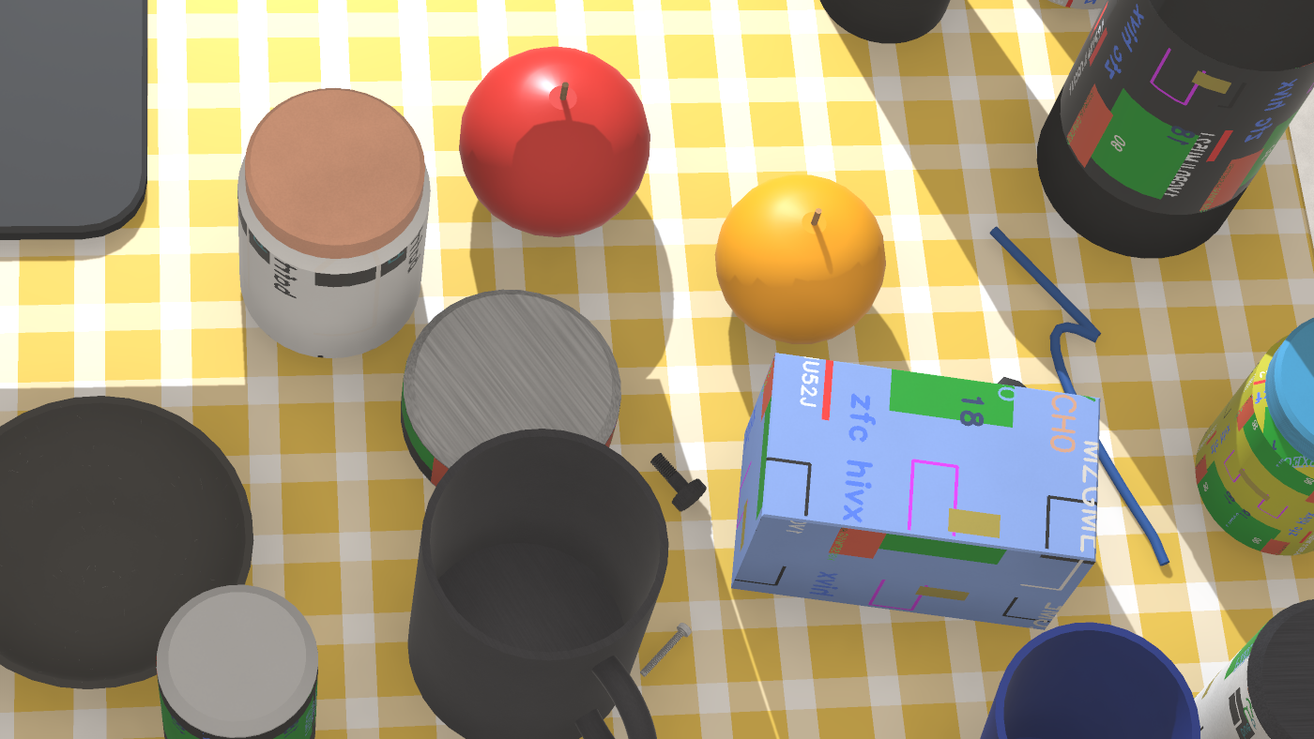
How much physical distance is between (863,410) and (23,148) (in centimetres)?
35.8

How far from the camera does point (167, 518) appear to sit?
1.074 m

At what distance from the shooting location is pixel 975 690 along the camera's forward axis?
1.090 m

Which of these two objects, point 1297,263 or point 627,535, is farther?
point 1297,263

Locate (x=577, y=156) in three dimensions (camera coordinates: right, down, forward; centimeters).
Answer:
(-3.1, -8.4, 109.3)

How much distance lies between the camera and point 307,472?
1093 mm

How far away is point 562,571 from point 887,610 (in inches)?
5.09

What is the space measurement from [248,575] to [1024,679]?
11.74 inches

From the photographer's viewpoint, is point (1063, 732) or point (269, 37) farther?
point (269, 37)

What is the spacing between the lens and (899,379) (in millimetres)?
1055

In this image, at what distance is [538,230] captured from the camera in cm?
111.6

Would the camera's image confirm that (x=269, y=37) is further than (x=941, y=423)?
Yes

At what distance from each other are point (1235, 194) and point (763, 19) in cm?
21.6

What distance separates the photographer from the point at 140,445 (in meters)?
1.075

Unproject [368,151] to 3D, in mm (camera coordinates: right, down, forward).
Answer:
(-108, -81, 1041)

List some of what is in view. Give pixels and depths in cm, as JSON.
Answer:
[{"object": "box", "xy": [917, 492], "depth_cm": 103.6}, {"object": "bowl", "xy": [109, 536], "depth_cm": 106.8}]

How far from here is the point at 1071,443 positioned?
1.053 m

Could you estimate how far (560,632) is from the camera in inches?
42.29
